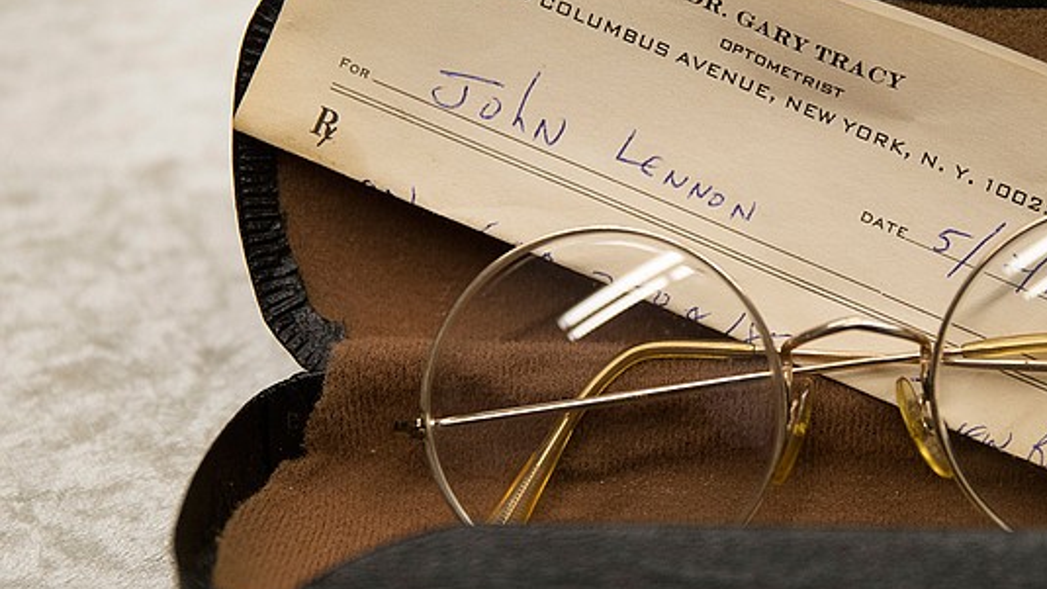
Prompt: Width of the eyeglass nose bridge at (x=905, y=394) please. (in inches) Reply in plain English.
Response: The true width of the eyeglass nose bridge at (x=905, y=394) is 0.8 inches.

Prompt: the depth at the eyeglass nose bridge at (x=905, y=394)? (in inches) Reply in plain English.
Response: The range from the camera to the eyeglass nose bridge at (x=905, y=394) is 14.1 inches.

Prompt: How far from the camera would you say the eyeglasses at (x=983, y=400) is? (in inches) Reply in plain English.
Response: From the lens, the eyeglasses at (x=983, y=400) is about 14.1 inches away.

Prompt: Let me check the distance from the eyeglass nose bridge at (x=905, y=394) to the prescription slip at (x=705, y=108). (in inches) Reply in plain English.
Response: The actual distance between the eyeglass nose bridge at (x=905, y=394) and the prescription slip at (x=705, y=108) is close to 2.0 inches.

